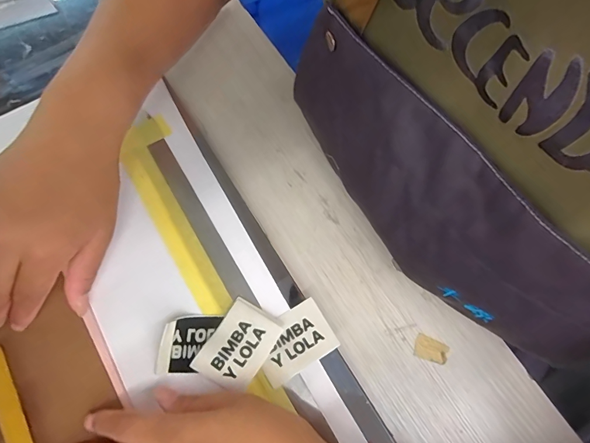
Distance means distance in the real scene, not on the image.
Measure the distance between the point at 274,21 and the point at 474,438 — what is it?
1.715 feet

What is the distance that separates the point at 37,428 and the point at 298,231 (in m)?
0.233

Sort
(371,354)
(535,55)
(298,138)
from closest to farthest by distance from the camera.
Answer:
(535,55) → (371,354) → (298,138)

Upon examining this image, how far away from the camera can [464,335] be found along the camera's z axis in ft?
0.967

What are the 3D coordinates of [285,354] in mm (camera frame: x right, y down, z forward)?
(-6, 95, 268)

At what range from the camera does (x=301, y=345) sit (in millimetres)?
272

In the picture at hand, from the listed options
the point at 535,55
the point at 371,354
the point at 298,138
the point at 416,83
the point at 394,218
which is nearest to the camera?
the point at 535,55

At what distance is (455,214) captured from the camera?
0.220 metres

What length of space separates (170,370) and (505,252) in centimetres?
23.1

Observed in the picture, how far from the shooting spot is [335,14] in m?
0.228

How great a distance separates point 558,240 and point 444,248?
0.063 meters

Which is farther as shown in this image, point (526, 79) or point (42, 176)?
point (42, 176)

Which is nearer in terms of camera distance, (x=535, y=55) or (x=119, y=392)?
(x=535, y=55)

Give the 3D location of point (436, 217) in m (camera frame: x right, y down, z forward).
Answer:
(0.087, -0.002, 0.231)

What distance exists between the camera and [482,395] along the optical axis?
0.933ft

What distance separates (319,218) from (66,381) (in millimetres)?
227

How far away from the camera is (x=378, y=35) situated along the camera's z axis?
222mm

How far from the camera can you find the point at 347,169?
0.892 ft

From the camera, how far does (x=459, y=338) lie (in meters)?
0.293

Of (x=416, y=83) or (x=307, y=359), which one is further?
(x=307, y=359)

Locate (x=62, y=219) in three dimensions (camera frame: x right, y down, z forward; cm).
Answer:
(-14.7, -0.1, 23.6)

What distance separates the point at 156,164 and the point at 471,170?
0.806 feet

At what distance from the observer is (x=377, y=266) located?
1.029ft
